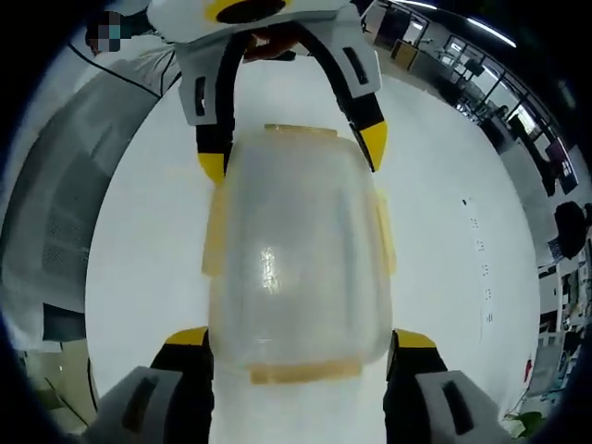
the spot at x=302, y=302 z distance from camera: 13.6 centimeters
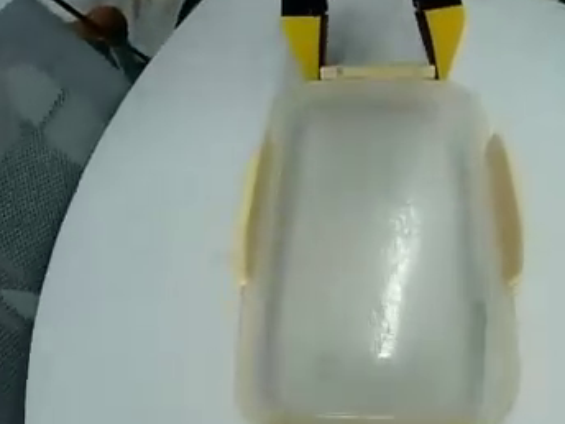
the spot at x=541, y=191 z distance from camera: 16.6 centimeters
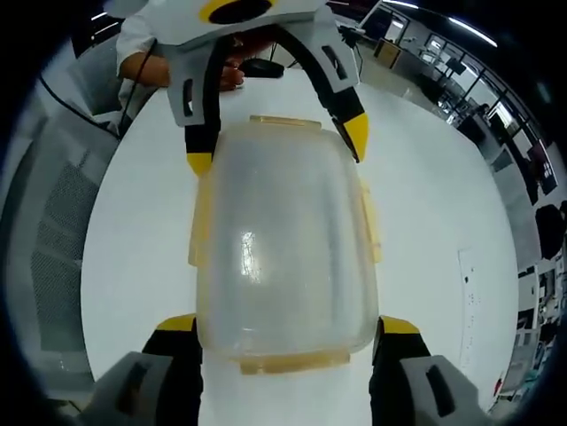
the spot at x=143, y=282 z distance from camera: 14.9 centimeters
